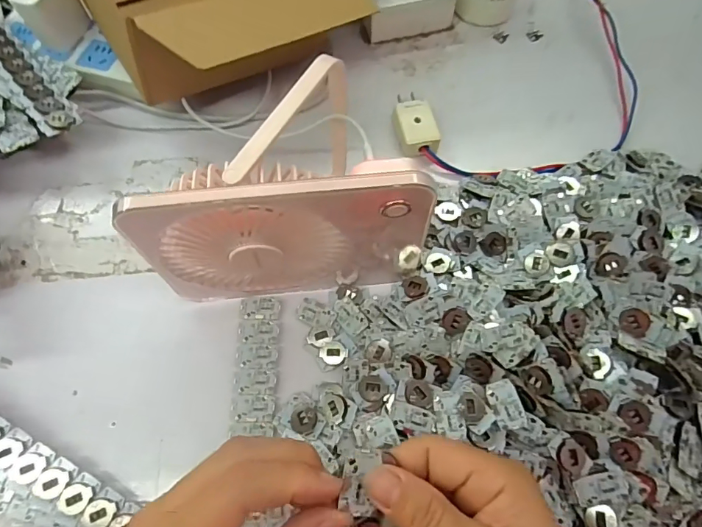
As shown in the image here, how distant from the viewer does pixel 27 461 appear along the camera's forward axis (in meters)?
0.295

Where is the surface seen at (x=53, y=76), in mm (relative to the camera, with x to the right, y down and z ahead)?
(-253, -159, 396)

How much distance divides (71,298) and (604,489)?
0.394m

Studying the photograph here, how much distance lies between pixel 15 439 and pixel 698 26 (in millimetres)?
702

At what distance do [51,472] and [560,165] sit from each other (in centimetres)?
44.4

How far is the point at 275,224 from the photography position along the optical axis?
30.2 centimetres

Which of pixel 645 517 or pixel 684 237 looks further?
pixel 684 237

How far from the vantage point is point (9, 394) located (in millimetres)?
322

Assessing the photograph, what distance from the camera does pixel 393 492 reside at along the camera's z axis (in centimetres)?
20.8

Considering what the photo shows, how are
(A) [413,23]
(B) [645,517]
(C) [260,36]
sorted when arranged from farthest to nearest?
(A) [413,23] → (C) [260,36] → (B) [645,517]

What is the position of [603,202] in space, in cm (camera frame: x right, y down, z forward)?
(19.9, -4.8, 36.7)

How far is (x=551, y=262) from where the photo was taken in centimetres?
34.9

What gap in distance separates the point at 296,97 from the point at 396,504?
0.216 metres

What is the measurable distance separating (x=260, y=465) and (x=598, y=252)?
279 millimetres

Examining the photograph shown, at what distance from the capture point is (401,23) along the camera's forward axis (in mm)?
460

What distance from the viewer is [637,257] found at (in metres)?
0.340

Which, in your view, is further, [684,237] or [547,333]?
[684,237]

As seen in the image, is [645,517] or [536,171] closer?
[645,517]

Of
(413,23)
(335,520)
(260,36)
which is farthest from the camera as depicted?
(413,23)

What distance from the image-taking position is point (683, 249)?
1.136 ft

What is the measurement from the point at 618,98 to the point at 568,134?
0.061 meters

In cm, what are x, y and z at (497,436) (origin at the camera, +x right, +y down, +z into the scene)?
(9.2, 10.9, 29.3)

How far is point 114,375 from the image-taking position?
0.341 metres
